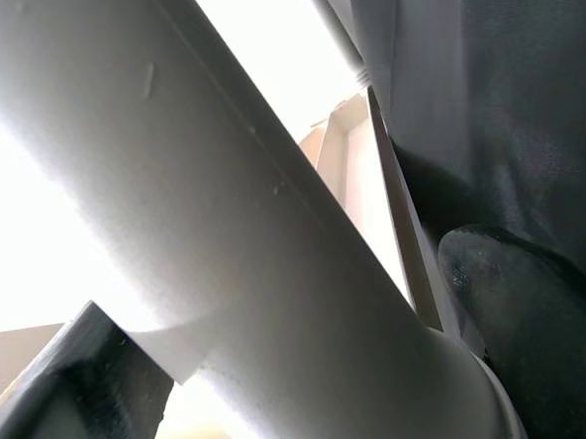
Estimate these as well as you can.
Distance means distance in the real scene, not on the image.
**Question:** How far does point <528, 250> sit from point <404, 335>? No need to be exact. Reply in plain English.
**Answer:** Measured in 3D, the distance from point <404, 335> to point <528, 250> is 0.03 meters.

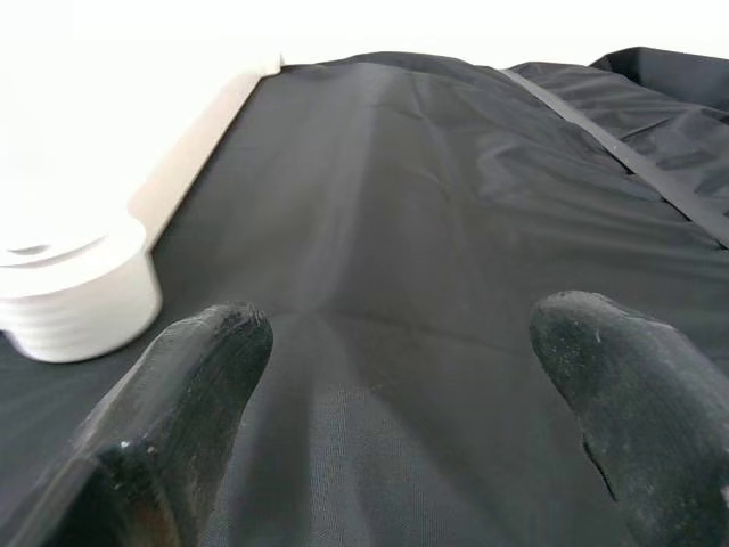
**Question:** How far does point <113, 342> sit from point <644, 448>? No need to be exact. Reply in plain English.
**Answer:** Measured in 3D, the distance from point <644, 448> to point <113, 342> is 0.17 meters.

